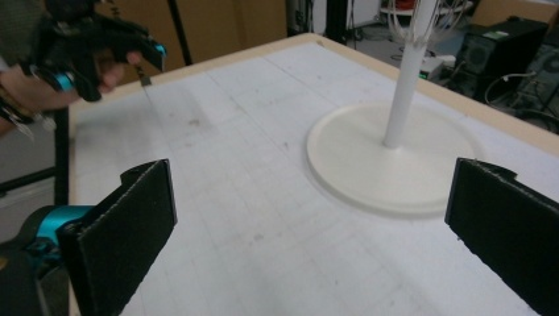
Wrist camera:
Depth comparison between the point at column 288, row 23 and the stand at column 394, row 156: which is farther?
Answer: point at column 288, row 23
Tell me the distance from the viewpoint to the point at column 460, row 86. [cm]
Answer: 151.6
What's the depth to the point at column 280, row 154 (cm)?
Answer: 36.9
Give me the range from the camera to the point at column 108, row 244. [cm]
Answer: 5.8
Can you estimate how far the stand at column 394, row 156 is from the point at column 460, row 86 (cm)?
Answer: 149.8
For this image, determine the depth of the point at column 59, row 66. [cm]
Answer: 29.8
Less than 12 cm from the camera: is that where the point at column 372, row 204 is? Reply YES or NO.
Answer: NO
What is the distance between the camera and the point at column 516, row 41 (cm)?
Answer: 132.2
